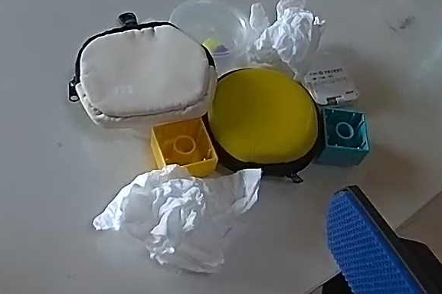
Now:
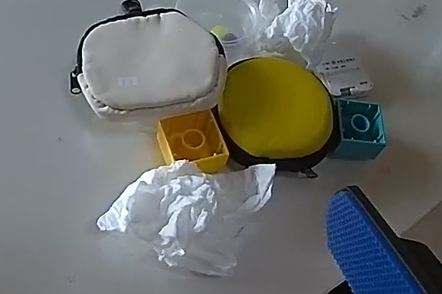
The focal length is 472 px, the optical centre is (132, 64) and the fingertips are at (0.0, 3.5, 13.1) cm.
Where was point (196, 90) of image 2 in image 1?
[187, 99]
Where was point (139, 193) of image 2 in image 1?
[133, 195]
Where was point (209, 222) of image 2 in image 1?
[198, 222]
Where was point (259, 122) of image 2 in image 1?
[247, 129]
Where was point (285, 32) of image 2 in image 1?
[273, 44]
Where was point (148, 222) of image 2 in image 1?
[141, 222]
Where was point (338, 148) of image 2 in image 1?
[322, 154]
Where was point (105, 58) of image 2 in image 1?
[102, 68]
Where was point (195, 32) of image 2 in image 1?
[188, 44]
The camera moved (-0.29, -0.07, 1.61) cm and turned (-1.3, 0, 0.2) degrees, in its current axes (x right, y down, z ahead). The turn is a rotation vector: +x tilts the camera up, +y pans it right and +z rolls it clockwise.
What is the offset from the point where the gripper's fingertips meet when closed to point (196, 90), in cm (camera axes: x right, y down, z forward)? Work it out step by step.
Same point in image 1: (187, 99)
Lens distortion: small
With the camera's turn undone = (187, 99) rotated by (1.3, 0, -0.2) degrees = (187, 88)
Parallax in x = 187 - 196 = -9 px, too small to triangulate
Depth by eye ~ 25.1 cm
Right of the camera = (x - centre x) * depth / focal length = (196 - 132) * 25.1 / 472 = 3.4 cm
Down from the camera = (y - centre y) * depth / focal length = (90 - 64) * 25.1 / 472 = 1.4 cm
From the fingertips = (right, down, depth) - fingertips = (3.4, 1.4, 25.1) - (0.0, 3.5, 13.1) = (3.4, -2.1, 12.0) cm
Would the fingertips close on that exact spot? no
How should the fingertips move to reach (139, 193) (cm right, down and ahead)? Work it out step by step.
Same point in image 1: (133, 195)
Lens distortion: small
With the camera's turn undone = (133, 195) rotated by (1.3, 0, -0.2) degrees = (133, 184)
Parallax in y = 184 - 193 = -9 px, too small to triangulate
Depth by eye ~ 23.1 cm
Right of the camera ~ 0.3 cm
Down from the camera ~ 6.5 cm
From the fingertips = (right, down, depth) - fingertips = (0.3, 6.5, 23.1) - (0.0, 3.5, 13.1) = (0.3, 3.0, 10.0) cm
Would the fingertips close on that exact spot? no
